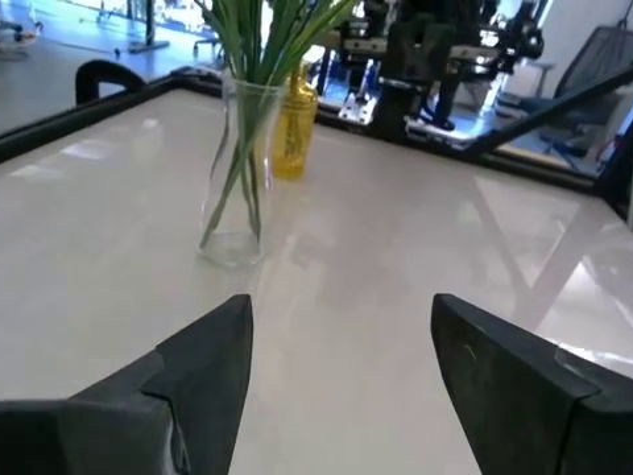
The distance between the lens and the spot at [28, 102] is 227.9 centimeters.
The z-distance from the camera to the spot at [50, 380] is 22.6 centimeters.
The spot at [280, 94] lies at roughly 28.3 centimeters from the camera.
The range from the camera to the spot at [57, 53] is 313.9 centimeters.
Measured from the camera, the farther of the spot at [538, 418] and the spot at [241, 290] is the spot at [241, 290].
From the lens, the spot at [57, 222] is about 34.1 centimeters away.
